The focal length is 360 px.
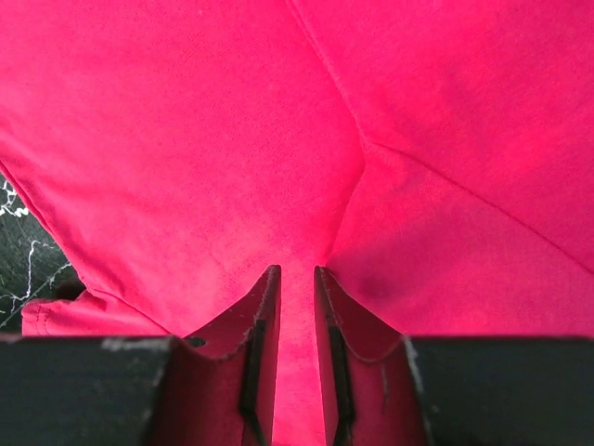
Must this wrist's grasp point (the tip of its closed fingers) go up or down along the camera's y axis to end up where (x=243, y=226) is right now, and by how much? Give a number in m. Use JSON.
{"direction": "up", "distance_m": 0.020}

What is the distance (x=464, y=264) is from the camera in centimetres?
14.4

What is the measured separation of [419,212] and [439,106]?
3.9cm

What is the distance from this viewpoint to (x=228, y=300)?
19.7 cm

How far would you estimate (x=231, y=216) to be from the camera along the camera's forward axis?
176 millimetres

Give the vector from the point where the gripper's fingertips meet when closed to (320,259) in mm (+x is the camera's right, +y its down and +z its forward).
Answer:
(11, -4, 20)

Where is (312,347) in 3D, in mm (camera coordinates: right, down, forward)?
(6, 64, 191)

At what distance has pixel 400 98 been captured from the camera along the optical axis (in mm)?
129

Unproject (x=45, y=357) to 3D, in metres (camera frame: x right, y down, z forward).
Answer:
(-0.024, 0.012, 0.033)

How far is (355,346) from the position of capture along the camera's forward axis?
0.07 meters

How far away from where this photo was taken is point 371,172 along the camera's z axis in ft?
0.47

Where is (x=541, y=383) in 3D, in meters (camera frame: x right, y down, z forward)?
(0.021, 0.014, 0.032)

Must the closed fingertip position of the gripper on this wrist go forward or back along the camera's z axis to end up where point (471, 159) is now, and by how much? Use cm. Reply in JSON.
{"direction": "back", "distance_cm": 2.0}

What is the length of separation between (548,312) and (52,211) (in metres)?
0.26

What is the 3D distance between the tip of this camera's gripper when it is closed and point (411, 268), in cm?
4.8

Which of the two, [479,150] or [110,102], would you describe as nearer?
[479,150]

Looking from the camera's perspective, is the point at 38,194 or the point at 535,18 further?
the point at 38,194

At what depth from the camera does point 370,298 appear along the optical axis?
164mm

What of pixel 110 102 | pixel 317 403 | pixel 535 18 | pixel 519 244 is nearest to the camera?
pixel 535 18

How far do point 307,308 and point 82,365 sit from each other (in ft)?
0.51

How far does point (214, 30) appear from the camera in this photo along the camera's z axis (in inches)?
5.63

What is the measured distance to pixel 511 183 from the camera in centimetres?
12.8

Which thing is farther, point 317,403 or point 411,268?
point 317,403

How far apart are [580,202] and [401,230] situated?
0.06 meters

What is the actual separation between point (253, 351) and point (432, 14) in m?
0.12

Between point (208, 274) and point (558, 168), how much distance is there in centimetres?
16.2

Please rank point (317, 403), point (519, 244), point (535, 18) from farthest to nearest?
1. point (317, 403)
2. point (519, 244)
3. point (535, 18)
